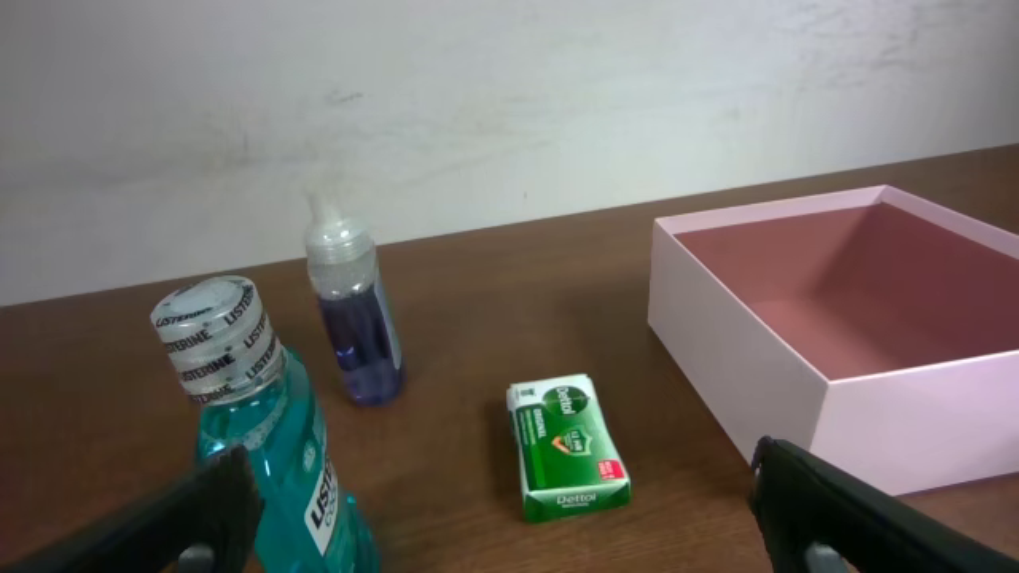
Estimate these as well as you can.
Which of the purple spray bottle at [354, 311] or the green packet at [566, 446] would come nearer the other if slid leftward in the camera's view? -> The green packet.
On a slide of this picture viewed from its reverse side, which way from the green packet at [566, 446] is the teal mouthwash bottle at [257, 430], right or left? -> Right.
